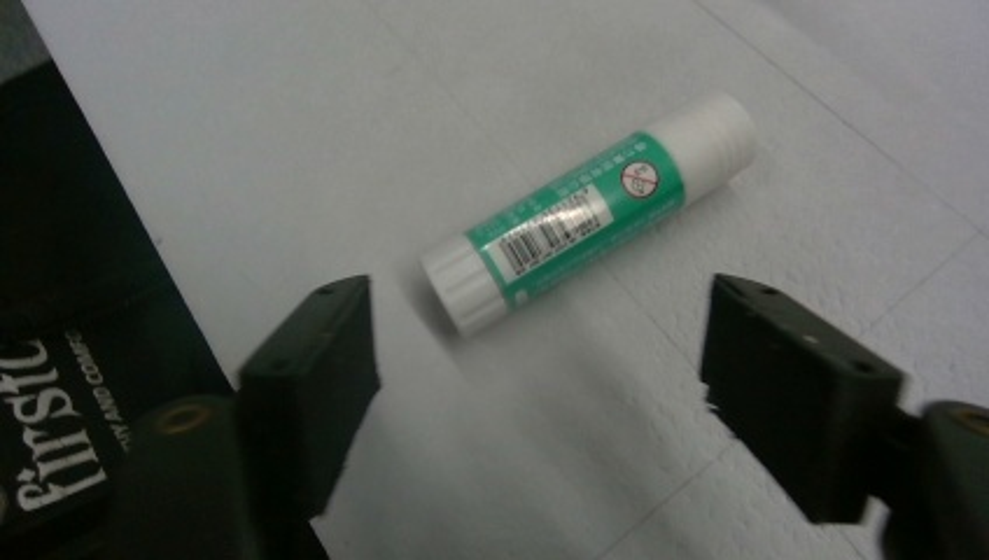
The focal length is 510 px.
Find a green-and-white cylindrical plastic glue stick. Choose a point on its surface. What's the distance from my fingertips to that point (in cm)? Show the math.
Where the fingertips would meet: pixel (533, 309), depth ≈ 11.2 cm
Green-and-white cylindrical plastic glue stick: pixel (509, 260), depth ≈ 12.9 cm
Ahead = object depth − fingertip depth = 12.9 − 11.2 = 1.7 cm
Right of the fingertips ≈ -0.5 cm
Down from the fingertips ≈ -1.1 cm
Distance = √(ahead² + right² + down²) = √(1.7² + (-0.5)² + (-1.1)²) = 2.1 cm
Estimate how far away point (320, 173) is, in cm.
17.0
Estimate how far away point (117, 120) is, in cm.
18.3
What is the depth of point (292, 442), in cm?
6.7
